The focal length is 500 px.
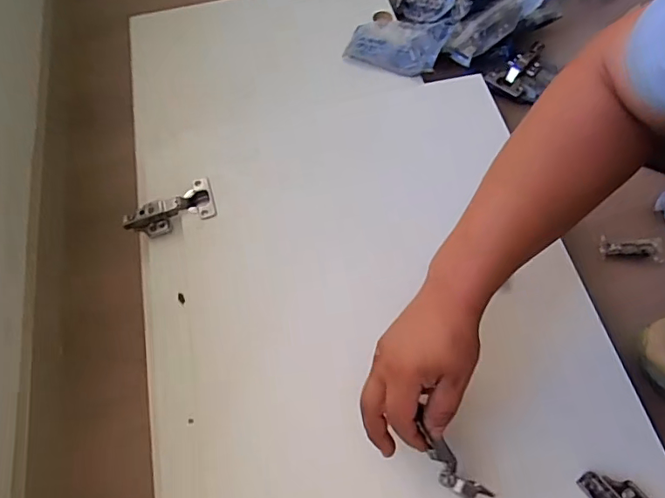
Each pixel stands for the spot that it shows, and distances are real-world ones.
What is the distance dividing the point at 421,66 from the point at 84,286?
585mm

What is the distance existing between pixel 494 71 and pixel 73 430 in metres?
0.762

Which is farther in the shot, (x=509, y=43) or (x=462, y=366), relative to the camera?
(x=509, y=43)

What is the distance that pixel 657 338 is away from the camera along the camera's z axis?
0.576m

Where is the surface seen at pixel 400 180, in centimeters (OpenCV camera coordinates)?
(10.4, -10.5, 77.0)

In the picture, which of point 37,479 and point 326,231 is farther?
point 326,231

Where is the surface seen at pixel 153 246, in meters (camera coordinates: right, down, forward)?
(-0.233, -0.004, 0.652)

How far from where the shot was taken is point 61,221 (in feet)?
2.367

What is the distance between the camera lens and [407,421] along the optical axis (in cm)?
42.7

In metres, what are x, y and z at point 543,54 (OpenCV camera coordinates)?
(0.344, -0.317, 0.817)

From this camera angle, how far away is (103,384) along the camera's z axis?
2.022ft

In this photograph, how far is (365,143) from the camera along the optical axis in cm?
74.9

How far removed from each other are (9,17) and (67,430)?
1.480 meters

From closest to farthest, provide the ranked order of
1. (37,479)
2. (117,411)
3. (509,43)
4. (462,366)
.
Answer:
(462,366) < (37,479) < (117,411) < (509,43)

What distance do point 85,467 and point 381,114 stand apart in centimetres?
59.7

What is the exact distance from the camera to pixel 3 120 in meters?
1.885

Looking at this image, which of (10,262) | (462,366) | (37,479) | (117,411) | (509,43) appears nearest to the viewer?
(462,366)

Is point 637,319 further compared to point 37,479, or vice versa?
point 637,319

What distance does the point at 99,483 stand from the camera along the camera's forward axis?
58.1 centimetres

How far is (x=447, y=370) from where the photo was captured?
42.2 cm

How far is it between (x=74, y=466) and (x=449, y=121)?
667 mm

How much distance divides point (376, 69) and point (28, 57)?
4.709 feet

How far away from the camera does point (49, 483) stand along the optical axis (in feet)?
1.828
